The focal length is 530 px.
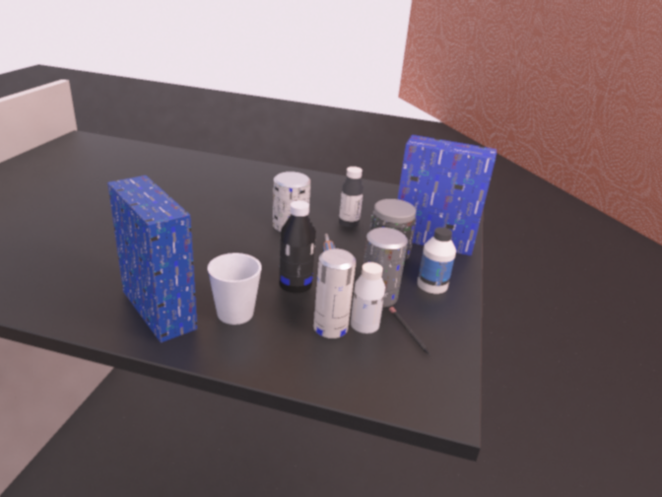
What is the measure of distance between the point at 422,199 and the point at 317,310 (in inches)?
14.60

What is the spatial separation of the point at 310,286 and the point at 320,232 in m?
0.209

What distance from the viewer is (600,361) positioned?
7.371ft

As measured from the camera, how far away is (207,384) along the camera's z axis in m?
0.736

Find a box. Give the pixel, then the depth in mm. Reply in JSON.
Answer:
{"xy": [446, 187], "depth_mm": 1026}

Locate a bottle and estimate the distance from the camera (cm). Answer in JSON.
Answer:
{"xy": [367, 299], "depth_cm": 80.7}

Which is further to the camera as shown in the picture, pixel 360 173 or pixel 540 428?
pixel 540 428

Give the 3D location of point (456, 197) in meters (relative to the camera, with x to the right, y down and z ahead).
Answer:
(0.242, -0.098, 1.029)

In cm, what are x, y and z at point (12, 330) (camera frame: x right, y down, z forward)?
(-47.6, 12.3, 78.8)

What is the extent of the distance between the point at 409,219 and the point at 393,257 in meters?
0.162

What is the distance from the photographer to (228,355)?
2.526 ft

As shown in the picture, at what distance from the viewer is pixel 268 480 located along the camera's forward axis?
1630 mm

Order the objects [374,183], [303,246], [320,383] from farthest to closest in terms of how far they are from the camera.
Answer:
1. [374,183]
2. [303,246]
3. [320,383]

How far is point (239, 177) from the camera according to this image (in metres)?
1.325

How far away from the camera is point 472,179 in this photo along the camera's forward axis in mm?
1004

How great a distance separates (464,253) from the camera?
1.079 m

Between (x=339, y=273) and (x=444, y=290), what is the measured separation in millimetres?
281

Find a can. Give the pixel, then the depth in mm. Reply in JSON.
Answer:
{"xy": [334, 293], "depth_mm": 773}

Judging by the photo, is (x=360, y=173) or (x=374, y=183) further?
(x=374, y=183)

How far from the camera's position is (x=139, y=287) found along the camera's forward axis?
795mm
